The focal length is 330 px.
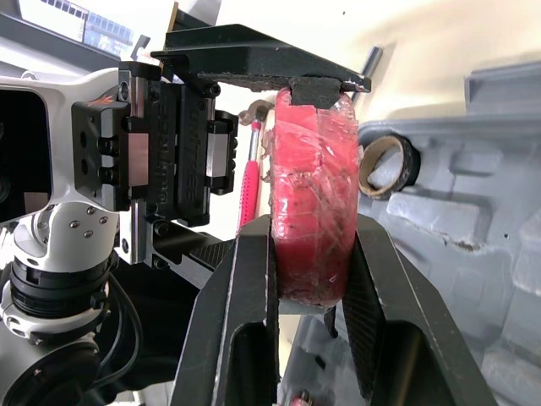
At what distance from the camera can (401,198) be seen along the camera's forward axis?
19.0cm

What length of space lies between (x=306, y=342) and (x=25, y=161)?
0.643 ft

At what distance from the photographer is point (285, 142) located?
0.232 feet

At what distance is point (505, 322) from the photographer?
13.7 cm

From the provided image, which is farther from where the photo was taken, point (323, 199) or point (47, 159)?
point (47, 159)

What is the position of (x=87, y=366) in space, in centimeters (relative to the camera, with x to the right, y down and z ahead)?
(-14.2, 12.5, 25.3)

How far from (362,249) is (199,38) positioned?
0.080 meters

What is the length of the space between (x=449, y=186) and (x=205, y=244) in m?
0.126

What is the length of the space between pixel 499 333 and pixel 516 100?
102 mm

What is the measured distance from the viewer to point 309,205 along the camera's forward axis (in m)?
0.069

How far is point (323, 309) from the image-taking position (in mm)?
77

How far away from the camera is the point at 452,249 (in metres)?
0.162

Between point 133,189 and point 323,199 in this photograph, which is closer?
point 323,199

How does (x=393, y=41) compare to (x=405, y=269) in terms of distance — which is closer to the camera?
(x=405, y=269)

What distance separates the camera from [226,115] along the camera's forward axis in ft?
0.474

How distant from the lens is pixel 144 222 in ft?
0.434

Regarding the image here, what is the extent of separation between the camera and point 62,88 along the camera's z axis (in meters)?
0.125

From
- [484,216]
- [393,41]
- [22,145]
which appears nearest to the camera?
[22,145]

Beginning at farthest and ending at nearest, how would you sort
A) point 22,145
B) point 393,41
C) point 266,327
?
point 393,41
point 22,145
point 266,327

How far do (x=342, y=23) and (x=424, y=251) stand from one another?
0.685 ft

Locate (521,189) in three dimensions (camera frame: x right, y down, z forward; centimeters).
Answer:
(10.9, -0.7, 14.1)

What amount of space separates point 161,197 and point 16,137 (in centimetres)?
5.4

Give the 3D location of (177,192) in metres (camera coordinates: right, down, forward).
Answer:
(-0.039, -0.005, 0.138)
